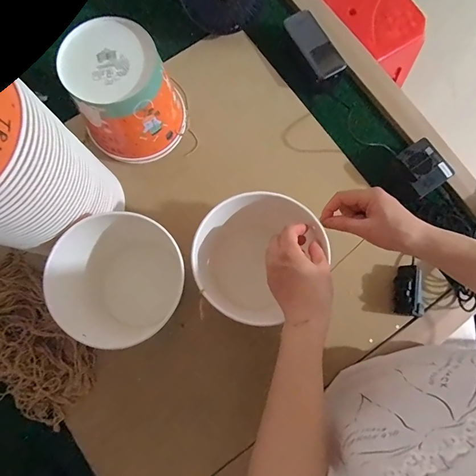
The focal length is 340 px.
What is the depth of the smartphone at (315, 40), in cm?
57.5
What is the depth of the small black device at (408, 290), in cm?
51.8
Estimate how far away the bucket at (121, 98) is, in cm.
51.4
